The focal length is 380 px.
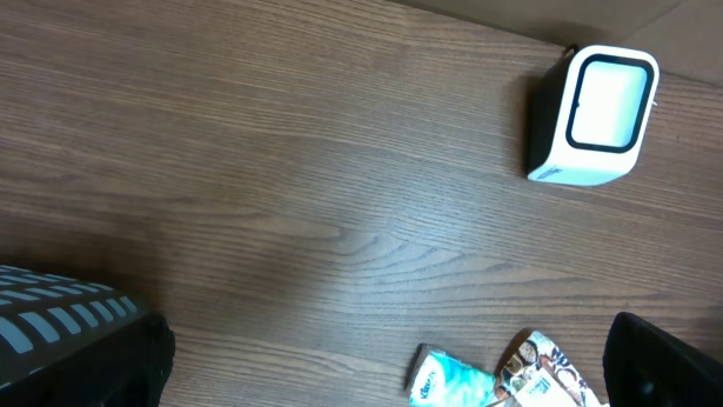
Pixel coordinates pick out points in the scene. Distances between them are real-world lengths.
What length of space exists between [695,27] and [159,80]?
1.770 ft

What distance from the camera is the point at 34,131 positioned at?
372 mm

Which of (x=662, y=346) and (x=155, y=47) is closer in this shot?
(x=662, y=346)

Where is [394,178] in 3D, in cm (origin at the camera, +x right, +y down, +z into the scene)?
(3.5, -2.6, 40.0)

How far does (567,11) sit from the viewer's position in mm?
380

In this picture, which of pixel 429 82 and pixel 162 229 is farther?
pixel 429 82

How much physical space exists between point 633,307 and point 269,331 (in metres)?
0.391

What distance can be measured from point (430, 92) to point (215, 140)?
0.231 meters

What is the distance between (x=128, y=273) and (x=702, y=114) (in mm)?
655

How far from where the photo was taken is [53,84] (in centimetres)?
37.8

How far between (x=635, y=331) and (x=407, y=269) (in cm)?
32.7

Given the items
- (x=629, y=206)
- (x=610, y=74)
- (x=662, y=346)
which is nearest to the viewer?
(x=662, y=346)

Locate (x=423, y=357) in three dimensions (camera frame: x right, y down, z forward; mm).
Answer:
(62, 152, 377)

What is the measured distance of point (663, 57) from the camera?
41.9 cm

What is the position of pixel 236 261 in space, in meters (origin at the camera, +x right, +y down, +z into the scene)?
(-0.123, 0.057, 0.378)

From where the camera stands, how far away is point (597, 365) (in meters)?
0.083

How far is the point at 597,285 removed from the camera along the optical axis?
410 mm

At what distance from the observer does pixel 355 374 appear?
379 mm

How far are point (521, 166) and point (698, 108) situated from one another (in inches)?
9.36

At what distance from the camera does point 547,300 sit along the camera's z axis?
15.89 inches

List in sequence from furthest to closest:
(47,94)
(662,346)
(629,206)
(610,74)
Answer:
(629,206) → (47,94) → (610,74) → (662,346)

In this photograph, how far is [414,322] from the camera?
38.9 cm

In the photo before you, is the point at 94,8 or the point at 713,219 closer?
the point at 94,8
